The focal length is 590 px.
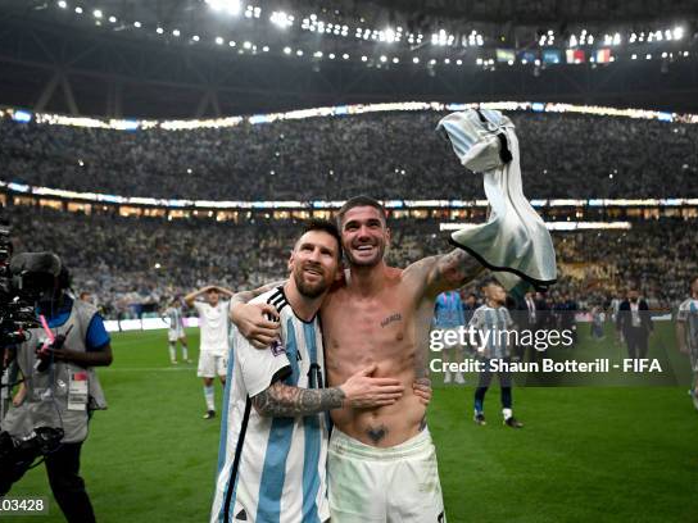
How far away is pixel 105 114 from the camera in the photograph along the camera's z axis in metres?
58.0

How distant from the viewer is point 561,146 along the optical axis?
57714 millimetres

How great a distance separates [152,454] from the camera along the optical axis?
7829mm

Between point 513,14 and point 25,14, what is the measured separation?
1500 inches

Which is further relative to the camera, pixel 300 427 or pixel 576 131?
pixel 576 131

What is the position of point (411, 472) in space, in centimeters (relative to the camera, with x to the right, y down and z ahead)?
(30, 104, 292)

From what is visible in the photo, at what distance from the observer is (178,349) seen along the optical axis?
20.8m

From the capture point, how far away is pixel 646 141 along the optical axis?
185 ft

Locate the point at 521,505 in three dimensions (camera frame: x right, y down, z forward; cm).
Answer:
(167, 236, 575)

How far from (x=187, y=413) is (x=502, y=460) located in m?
5.64

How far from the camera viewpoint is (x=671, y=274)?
134 ft

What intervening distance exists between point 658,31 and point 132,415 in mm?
51289

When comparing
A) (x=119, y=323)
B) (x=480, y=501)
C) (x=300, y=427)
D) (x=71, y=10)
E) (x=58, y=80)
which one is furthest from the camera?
(x=58, y=80)

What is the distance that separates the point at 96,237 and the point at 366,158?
25.6 m

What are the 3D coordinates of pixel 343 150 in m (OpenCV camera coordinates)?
(-0.58, -11.04, 59.09)

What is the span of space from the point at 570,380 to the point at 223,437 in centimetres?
1210

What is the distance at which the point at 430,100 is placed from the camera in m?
63.5

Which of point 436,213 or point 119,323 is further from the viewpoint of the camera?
point 436,213

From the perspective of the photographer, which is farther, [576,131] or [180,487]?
[576,131]

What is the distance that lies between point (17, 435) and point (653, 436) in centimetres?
812

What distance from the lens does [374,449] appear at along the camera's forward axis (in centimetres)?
292

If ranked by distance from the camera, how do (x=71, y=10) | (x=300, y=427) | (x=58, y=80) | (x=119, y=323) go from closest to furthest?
(x=300, y=427) → (x=119, y=323) → (x=71, y=10) → (x=58, y=80)

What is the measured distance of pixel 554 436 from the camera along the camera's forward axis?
8.54 m
